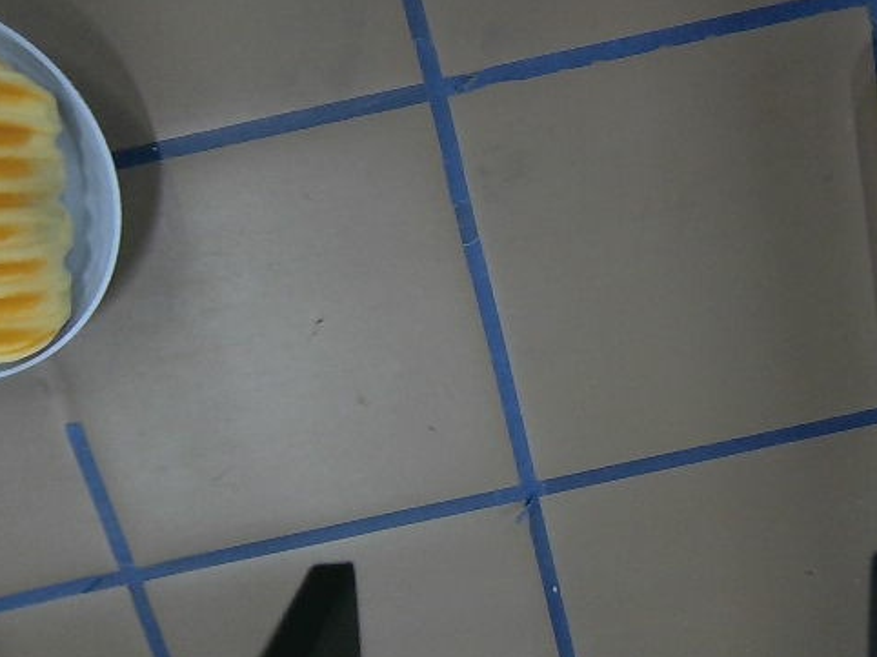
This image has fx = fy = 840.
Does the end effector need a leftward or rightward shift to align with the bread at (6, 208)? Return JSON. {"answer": "left"}
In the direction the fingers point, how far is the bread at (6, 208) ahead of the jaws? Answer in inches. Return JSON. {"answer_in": 10.2}
